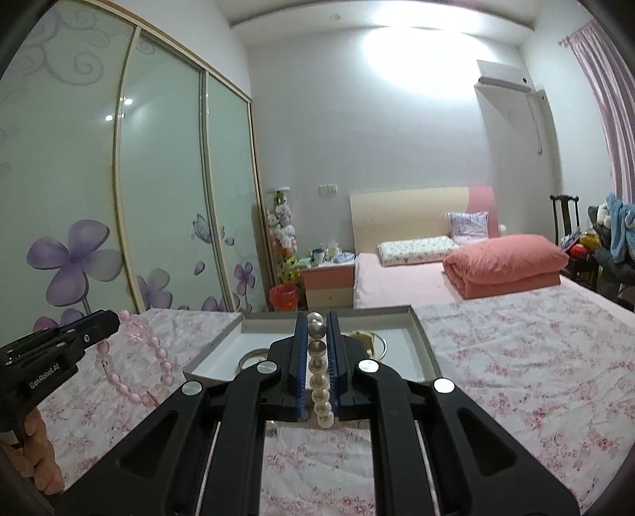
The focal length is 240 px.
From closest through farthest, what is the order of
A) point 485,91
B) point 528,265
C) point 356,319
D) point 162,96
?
1. point 356,319
2. point 528,265
3. point 162,96
4. point 485,91

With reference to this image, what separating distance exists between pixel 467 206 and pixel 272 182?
6.321 ft

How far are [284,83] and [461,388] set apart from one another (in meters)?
2.809

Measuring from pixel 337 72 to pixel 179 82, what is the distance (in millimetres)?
1600

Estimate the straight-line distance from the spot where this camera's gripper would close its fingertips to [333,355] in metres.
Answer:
0.043

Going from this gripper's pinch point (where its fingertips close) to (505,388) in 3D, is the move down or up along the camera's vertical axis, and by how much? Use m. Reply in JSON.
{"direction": "down", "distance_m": 0.117}

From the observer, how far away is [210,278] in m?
1.550

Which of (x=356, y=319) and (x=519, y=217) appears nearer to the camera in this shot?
(x=356, y=319)

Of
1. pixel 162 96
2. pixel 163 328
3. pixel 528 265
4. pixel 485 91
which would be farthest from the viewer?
pixel 485 91

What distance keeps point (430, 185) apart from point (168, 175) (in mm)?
2141

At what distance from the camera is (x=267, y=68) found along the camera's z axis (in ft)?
6.904

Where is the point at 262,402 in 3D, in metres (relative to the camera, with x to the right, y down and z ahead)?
(-0.016, 0.043, 0.063)

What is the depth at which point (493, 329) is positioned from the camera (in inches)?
12.49

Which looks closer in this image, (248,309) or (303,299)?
(248,309)

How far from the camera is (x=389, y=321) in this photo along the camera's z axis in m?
0.409

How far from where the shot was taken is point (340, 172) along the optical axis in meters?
2.219

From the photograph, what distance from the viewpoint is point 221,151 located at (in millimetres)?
1704

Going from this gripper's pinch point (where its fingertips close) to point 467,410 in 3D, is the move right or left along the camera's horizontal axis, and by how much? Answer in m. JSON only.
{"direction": "right", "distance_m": 0.040}

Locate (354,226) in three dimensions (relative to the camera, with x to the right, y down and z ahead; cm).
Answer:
(33.9, -28.6, 222.7)

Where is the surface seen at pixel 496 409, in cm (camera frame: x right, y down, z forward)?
(19.1, 16.2, 17.0)

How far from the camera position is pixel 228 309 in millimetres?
1717

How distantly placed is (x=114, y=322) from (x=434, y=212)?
2324mm

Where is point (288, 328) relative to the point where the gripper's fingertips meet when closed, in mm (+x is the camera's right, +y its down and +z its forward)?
(-54, 94, 308)

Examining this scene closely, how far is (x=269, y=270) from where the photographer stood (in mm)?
2487

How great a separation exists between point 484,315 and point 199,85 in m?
2.107

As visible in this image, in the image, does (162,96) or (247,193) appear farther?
(247,193)

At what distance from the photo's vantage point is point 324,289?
6.891 ft
